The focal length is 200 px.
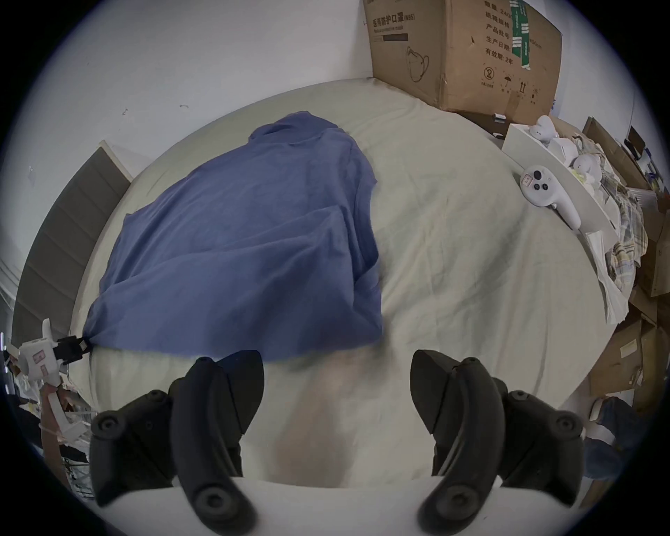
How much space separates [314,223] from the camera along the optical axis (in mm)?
207

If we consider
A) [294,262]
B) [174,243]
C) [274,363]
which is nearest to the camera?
[274,363]

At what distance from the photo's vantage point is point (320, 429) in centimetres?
11.9

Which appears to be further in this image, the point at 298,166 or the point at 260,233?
the point at 298,166

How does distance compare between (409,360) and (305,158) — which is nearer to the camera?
(409,360)

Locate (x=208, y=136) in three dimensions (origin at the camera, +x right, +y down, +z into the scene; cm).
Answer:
(-46.5, -48.5, 52.3)

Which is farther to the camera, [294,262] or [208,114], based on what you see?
[208,114]

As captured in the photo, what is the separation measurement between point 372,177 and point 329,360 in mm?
210

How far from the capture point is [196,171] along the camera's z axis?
340 mm

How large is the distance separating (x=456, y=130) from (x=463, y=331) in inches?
15.65

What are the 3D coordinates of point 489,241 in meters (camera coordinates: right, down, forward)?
(0.165, -0.029, 0.169)

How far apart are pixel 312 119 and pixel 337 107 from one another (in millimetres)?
158

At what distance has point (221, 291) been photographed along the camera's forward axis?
0.199m

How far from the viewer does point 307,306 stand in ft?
0.586

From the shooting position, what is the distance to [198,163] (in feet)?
1.282

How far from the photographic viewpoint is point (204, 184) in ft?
1.029

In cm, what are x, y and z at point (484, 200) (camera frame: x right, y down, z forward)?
(19.0, -8.6, 19.6)

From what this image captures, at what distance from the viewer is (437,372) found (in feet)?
0.252

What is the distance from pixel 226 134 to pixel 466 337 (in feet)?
2.381

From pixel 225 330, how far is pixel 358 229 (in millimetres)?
174

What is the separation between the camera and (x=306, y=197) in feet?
0.765

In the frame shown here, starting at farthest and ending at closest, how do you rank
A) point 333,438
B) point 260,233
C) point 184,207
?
1. point 184,207
2. point 260,233
3. point 333,438

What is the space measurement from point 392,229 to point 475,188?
14.7cm
